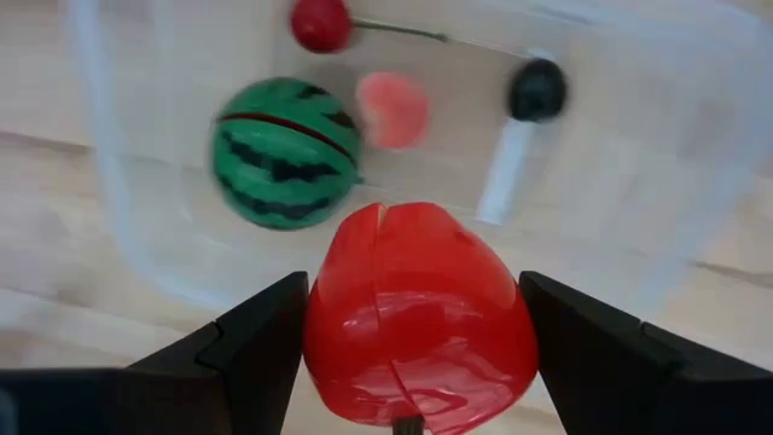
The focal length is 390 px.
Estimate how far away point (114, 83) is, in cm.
20.0
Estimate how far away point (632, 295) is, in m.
0.20
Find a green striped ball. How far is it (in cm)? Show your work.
Location: (286, 152)
Edge pixels: (286, 77), (286, 230)
Size in the image = 230 − 77 = 153 px
Physical size ≈ 5.7 cm
Depth = focal length × physical size / size in the image = 390 × 5.7 / 153 = 14.5 cm
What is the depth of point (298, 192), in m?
0.14
